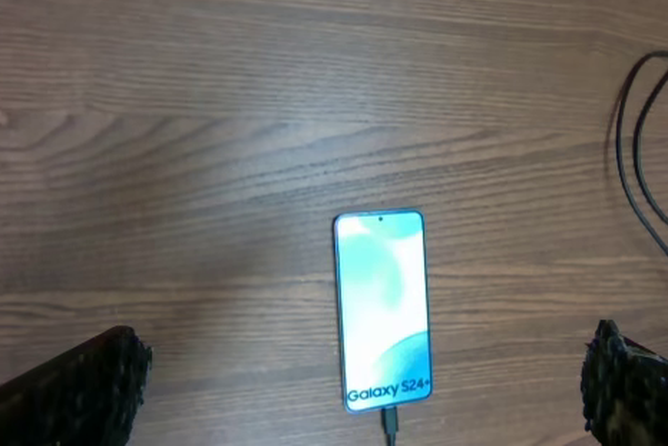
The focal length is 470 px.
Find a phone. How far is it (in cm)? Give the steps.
Pixel: (380, 258)
Edges: (377, 210), (389, 407)
Size in pixels = √((389 − 377)² + (407 − 210)²) = 197 px
Physical size ≈ 15.9 cm
Depth = focal length × physical size ÷ size in pixels = 470 × 15.9 ÷ 197 = 37.9 cm
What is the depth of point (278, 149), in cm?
36.1
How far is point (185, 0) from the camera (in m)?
0.343
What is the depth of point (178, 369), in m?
0.338
